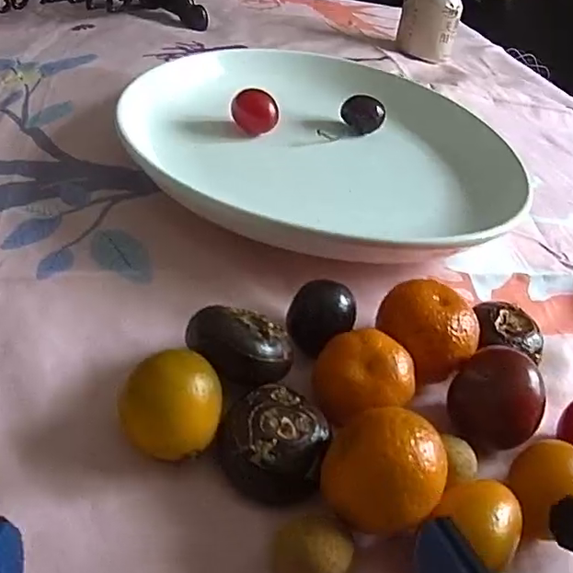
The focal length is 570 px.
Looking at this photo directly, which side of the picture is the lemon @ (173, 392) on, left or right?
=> left
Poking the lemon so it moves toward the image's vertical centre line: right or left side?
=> left
